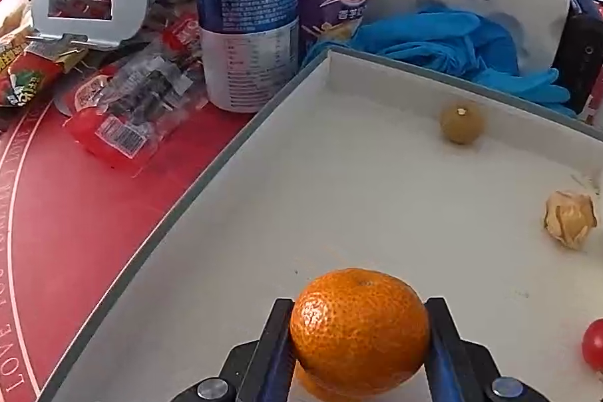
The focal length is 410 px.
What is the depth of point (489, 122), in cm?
25.4
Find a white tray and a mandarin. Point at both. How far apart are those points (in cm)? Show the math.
White tray: at (343, 172), depth ≈ 22.5 cm
Mandarin: at (359, 325), depth ≈ 9.4 cm
Difference across the image ≈ 4.8 cm
Depth difference = 22.5 − 9.4 = 13.1 cm
Distance = √(difference across the image² + depth difference²) = √(4.8² + 13.1²) = 14.0 cm
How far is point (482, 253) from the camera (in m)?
0.20
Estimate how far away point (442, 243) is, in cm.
19.8
